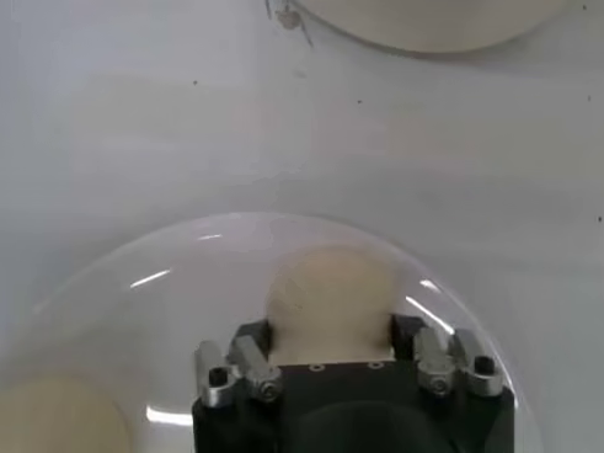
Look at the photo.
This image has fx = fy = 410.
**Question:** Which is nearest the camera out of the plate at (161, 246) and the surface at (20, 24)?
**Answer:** plate at (161, 246)

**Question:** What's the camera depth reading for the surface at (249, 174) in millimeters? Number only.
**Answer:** 267

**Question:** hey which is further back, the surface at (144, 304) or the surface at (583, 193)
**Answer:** surface at (583, 193)

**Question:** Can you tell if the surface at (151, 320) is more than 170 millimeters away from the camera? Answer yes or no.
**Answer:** Yes

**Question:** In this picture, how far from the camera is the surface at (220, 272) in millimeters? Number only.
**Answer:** 239

